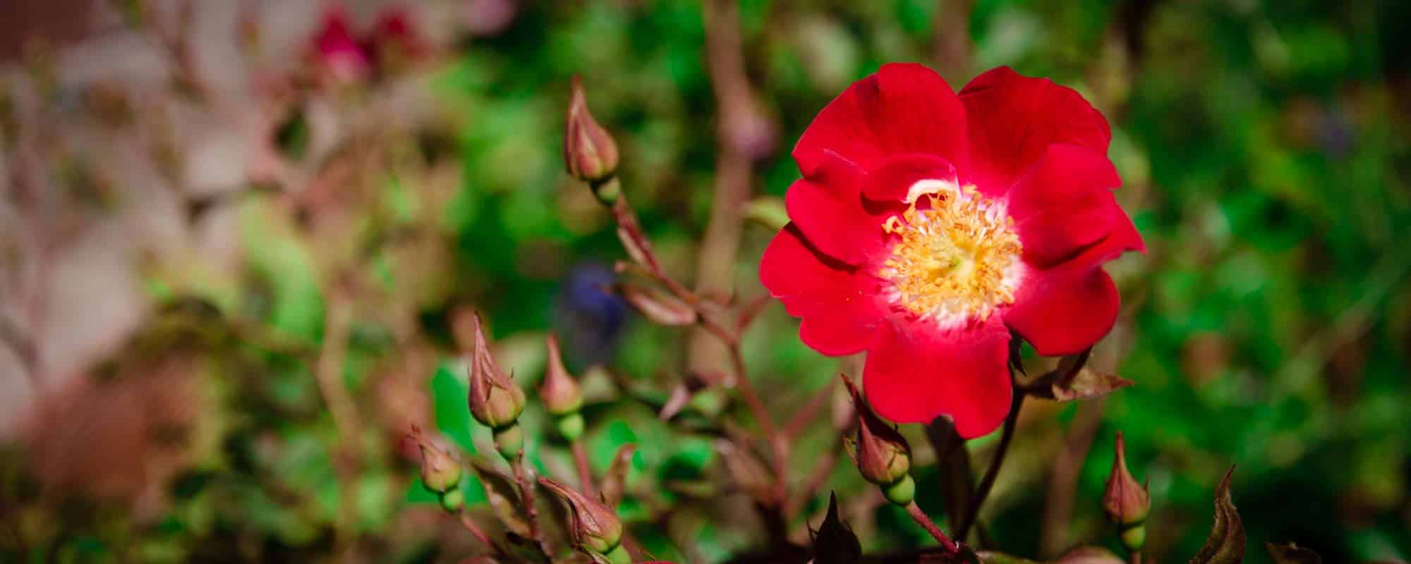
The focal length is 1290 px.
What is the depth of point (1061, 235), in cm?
23.2
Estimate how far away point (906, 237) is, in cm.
26.3
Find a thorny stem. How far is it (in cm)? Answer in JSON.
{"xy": [711, 327], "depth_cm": 27.3}
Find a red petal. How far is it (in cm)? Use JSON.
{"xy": [887, 120], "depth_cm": 24.2}
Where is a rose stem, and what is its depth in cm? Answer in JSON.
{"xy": [993, 461], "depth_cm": 22.7}
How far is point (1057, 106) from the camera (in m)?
0.23
